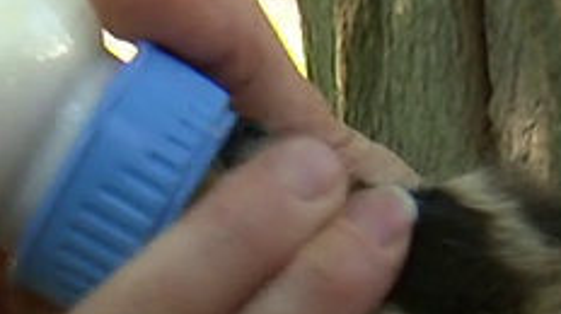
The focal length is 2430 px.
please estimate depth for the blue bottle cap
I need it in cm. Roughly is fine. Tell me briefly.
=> Roughly 37 centimeters from the viewpoint.
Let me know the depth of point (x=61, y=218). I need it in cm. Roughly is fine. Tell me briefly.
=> Looks like 37 centimeters.
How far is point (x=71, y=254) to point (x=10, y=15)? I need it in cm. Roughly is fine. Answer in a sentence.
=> It's about 4 centimeters.
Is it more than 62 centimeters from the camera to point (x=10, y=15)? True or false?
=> False.
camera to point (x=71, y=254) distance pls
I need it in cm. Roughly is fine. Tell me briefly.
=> Roughly 38 centimeters from the viewpoint.
